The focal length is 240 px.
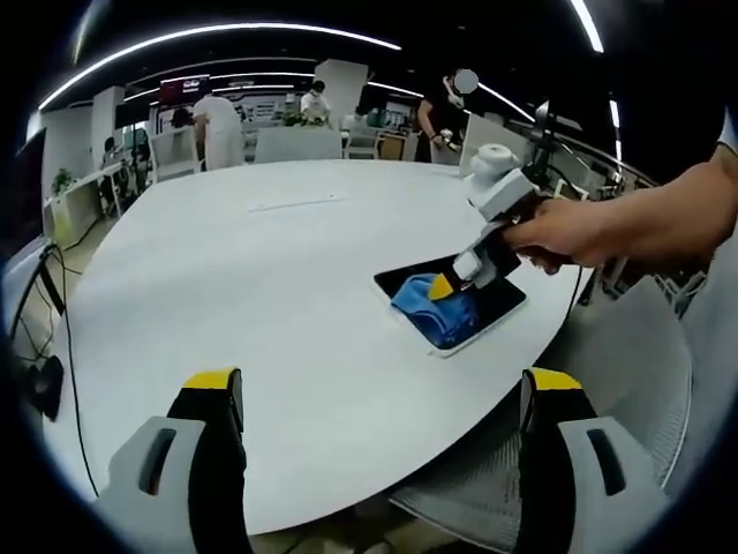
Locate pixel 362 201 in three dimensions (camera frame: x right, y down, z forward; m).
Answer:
(-0.045, -0.205, 0.673)

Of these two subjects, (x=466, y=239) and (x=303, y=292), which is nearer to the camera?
(x=303, y=292)

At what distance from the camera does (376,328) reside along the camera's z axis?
0.294 metres

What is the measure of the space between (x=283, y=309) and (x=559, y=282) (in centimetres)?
56.5

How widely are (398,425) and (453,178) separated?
1.251 meters

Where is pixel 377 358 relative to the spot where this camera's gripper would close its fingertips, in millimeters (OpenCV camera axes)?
(1, 42, 133)

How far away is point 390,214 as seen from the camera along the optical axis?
61.7 cm

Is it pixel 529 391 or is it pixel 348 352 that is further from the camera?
pixel 348 352

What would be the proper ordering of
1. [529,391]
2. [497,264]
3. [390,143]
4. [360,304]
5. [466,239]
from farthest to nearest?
[390,143] > [466,239] > [360,304] > [497,264] > [529,391]

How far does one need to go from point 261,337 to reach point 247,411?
9.4 cm

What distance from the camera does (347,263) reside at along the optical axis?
1.319 feet

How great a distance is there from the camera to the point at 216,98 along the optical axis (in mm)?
1283

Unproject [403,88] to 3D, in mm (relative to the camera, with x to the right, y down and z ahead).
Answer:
(515, -3915, 4065)

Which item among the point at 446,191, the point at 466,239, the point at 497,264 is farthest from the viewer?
the point at 446,191

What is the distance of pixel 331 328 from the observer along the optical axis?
0.935 feet

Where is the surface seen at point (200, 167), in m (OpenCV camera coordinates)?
(-1.457, -0.863, 1.461)

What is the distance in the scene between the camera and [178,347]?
0.689 feet

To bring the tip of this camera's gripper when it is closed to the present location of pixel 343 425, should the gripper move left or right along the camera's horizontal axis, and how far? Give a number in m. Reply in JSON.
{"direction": "left", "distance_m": 0.030}

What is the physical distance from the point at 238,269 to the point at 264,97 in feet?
18.146

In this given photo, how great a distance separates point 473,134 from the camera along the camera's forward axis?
3.486 feet

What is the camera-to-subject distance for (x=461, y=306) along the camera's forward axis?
289 mm

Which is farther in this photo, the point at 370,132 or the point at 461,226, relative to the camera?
the point at 370,132

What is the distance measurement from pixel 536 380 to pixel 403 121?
5446 mm

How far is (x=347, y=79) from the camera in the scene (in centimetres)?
385.6

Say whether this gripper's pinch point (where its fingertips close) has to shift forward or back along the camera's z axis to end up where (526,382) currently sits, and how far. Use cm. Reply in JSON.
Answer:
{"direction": "back", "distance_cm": 4.0}

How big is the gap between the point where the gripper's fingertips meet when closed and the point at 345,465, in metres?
0.116

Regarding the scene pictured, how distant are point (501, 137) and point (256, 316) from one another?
154.3 centimetres
